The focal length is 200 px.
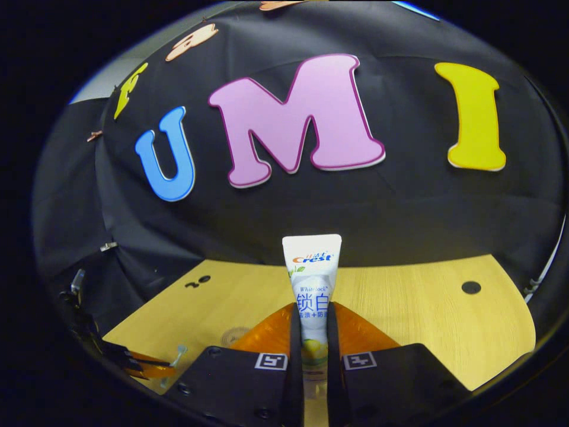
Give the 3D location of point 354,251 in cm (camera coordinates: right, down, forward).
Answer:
(18.5, 11.5, 47.7)

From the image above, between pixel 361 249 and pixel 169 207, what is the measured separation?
2.282 feet

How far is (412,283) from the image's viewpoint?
0.360 metres

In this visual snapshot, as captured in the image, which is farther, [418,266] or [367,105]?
[418,266]

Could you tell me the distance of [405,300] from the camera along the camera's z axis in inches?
12.56

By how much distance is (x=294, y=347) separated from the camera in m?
0.074

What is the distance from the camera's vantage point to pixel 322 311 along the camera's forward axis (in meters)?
0.114

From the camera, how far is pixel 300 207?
1.481ft

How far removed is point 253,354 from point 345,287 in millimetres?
440

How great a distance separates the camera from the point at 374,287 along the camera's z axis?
40.3 centimetres

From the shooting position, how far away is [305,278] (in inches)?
4.93

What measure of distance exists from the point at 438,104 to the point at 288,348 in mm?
457

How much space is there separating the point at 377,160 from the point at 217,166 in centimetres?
37.9

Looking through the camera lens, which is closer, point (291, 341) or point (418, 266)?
point (291, 341)

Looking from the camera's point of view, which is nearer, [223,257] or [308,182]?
[308,182]

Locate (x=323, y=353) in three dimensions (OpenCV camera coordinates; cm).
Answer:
(2.2, 10.8, 9.4)

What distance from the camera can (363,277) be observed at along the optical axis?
45.9 cm
